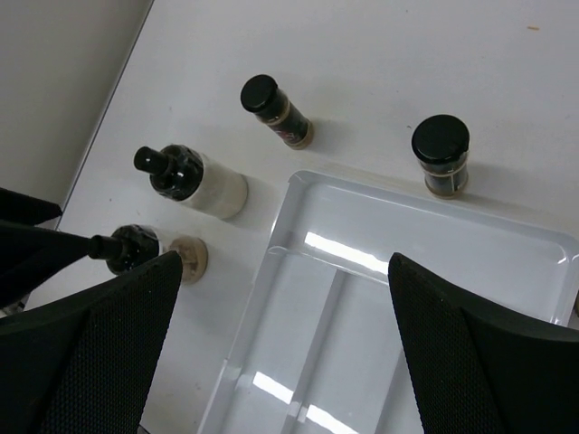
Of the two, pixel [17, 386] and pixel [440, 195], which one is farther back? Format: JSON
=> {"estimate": "pixel [440, 195]"}
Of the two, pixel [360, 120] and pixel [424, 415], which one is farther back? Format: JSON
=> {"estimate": "pixel [360, 120]"}
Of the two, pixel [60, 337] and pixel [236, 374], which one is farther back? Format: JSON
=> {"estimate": "pixel [236, 374]"}
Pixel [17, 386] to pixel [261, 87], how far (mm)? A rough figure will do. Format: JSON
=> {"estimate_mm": 328}
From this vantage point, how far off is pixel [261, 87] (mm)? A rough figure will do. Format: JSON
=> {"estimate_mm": 352}
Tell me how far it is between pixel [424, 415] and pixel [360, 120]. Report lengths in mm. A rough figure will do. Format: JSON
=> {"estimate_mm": 352}
